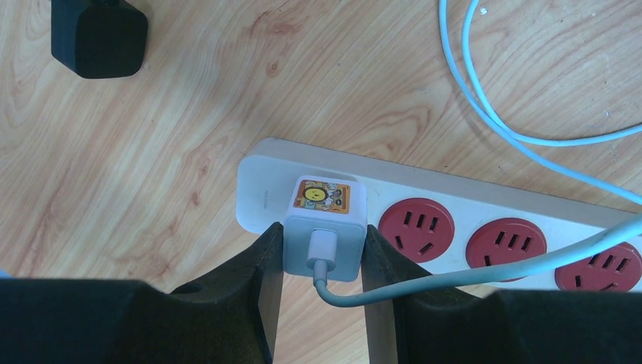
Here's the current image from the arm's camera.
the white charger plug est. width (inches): 1.3
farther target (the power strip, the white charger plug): power strip
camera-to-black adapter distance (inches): 5.6
